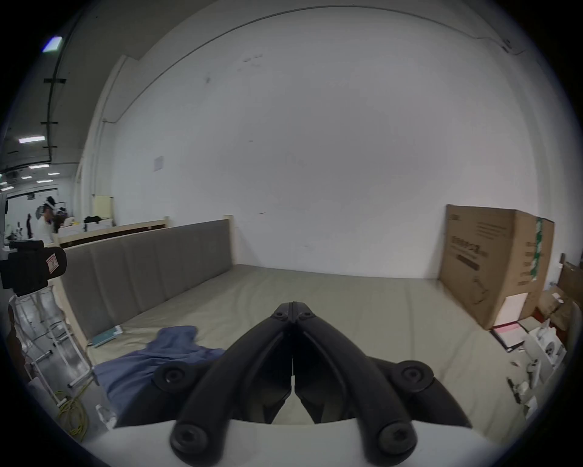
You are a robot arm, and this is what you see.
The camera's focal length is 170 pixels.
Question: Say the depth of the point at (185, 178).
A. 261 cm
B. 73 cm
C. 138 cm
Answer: C

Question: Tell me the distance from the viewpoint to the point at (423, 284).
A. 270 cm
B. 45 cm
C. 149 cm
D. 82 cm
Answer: D

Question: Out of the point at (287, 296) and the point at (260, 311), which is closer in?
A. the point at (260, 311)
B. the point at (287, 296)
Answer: A

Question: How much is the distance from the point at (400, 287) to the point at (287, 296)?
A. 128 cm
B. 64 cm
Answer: B

